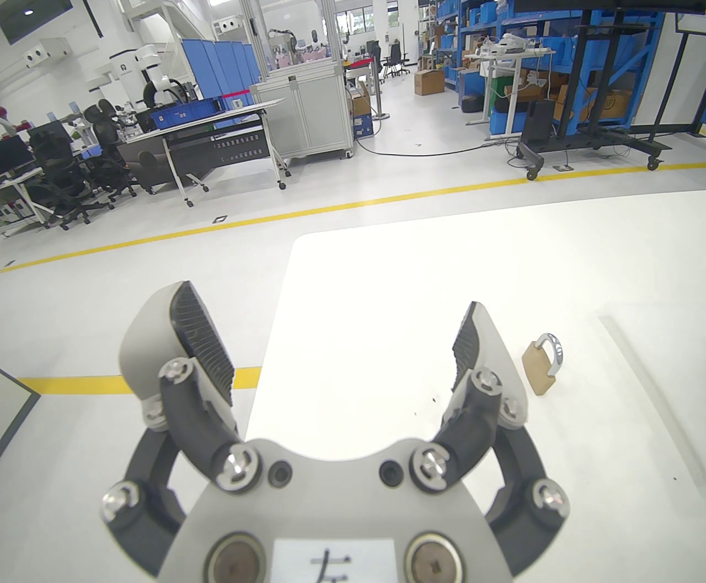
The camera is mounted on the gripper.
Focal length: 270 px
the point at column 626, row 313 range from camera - 0.30 metres
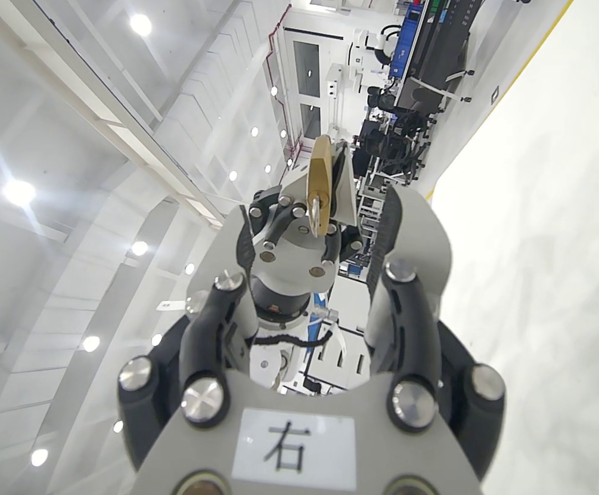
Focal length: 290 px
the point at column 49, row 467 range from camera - 3.48 metres
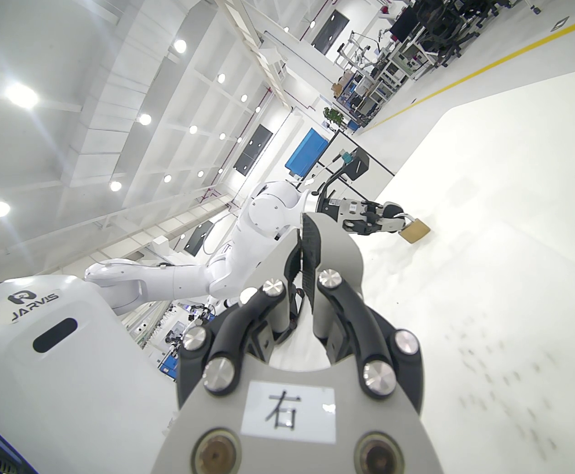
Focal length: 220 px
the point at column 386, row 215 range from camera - 0.40 metres
